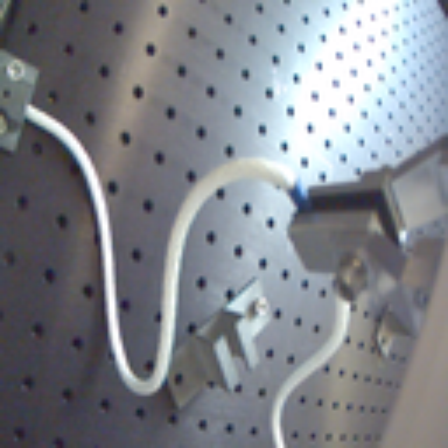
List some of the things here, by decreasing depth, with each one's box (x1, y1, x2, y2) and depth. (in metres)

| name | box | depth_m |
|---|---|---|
| metal bracket | [168, 280, 270, 410] | 0.236 |
| metal plate | [0, 0, 448, 448] | 0.232 |
| metal bracket | [0, 49, 38, 154] | 0.171 |

